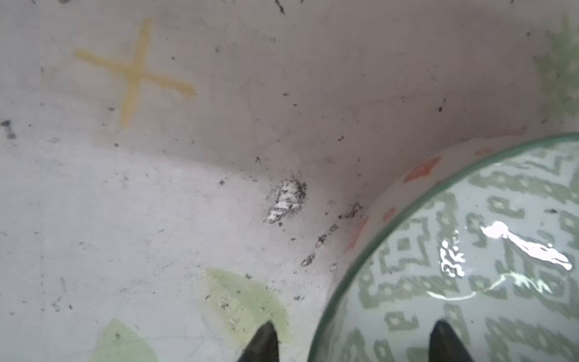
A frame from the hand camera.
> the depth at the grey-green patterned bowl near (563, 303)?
Around 13.0 cm
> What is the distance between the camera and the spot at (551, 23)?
Around 11.2 cm
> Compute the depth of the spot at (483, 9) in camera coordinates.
Around 11.1 cm
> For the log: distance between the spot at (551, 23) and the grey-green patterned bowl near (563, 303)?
Around 9.3 cm
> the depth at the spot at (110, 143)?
Around 13.0 cm
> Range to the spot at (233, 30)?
Around 11.6 cm
